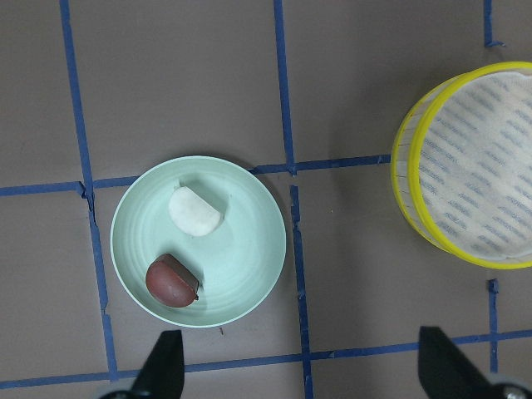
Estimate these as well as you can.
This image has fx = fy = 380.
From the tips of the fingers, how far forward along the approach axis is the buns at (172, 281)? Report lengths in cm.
26.9 centimetres
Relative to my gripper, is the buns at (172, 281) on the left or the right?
Left
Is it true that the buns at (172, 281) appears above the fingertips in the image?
Yes
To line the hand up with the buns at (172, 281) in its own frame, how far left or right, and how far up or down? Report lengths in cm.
Left 12.1 centimetres / down 6.2 centimetres
